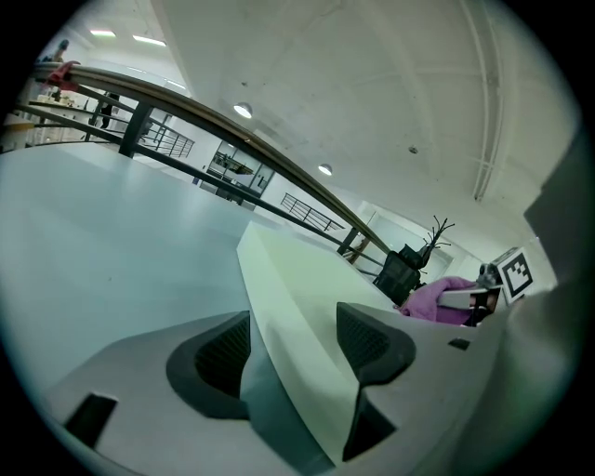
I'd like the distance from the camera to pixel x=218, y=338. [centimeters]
6.7cm

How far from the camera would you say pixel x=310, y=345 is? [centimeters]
9.8cm

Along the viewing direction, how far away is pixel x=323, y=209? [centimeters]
614.3cm

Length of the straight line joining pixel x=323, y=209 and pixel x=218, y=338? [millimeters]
6354mm

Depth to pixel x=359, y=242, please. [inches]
173.3in

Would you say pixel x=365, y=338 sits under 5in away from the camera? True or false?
true

